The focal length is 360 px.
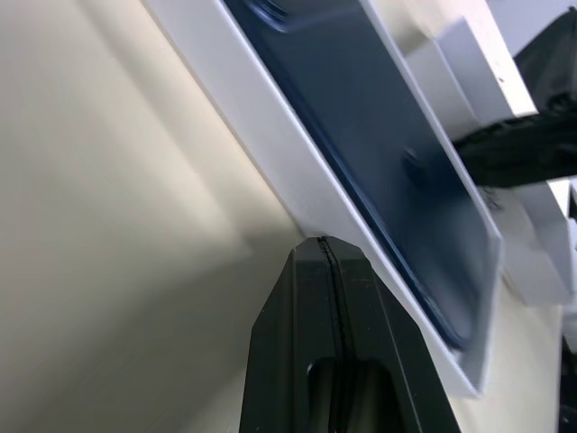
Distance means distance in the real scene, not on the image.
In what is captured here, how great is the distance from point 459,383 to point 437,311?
0.023 metres

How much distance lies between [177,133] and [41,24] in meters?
0.038

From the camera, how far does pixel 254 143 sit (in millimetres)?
100

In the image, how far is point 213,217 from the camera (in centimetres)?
9.6

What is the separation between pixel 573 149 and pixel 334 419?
18.8cm

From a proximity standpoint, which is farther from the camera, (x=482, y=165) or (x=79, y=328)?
(x=482, y=165)

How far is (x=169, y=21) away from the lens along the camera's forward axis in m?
0.096

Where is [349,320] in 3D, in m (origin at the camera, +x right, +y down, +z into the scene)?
(0.010, 0.018, 0.062)

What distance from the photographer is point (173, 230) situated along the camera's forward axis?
0.286ft

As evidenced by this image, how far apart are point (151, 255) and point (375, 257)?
57 millimetres

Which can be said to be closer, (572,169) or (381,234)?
(381,234)

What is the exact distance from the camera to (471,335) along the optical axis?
0.120 m

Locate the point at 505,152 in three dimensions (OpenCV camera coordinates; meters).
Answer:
(0.112, -0.034, 0.182)

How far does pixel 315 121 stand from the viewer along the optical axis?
0.092 metres

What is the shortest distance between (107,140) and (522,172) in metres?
0.194

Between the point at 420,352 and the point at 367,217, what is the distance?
0.139 ft

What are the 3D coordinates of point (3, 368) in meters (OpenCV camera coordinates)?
(-0.050, 0.027, 0.061)

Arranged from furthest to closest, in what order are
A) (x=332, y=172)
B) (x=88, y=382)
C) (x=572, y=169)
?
(x=572, y=169) > (x=332, y=172) > (x=88, y=382)

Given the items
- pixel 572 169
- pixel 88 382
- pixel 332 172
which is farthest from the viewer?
pixel 572 169

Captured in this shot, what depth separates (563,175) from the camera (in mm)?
181

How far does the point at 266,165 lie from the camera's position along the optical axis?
102mm

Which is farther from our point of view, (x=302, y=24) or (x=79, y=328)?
(x=302, y=24)

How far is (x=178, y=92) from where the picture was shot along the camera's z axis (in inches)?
3.90
